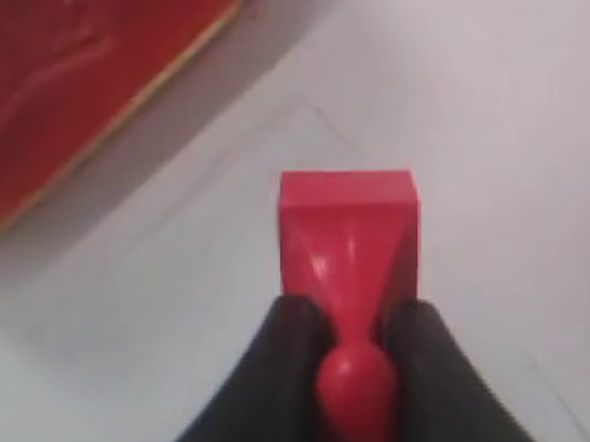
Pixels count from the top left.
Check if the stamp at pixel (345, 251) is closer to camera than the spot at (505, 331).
Yep
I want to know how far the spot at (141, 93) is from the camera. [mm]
195mm
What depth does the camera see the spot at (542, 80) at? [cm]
20.4cm
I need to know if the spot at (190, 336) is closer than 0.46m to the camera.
Yep
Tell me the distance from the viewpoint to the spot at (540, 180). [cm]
21.0cm
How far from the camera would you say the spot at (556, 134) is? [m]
0.207m
